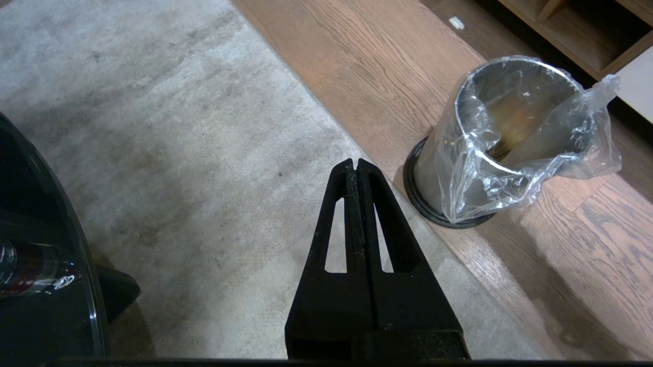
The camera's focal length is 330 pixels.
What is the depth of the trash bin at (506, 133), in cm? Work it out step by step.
Physical size ~ 39.6 cm
Edge pixels: (404, 173), (616, 92)
Size in the image = sqrt((616 - 404)**2 + (173 - 92)**2) = 227 px
Distance = focal length * physical size / size in the image = 330 * 39.6 / 227 = 57.6 cm
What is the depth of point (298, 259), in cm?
72.6
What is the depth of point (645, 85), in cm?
65.0
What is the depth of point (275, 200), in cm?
77.3
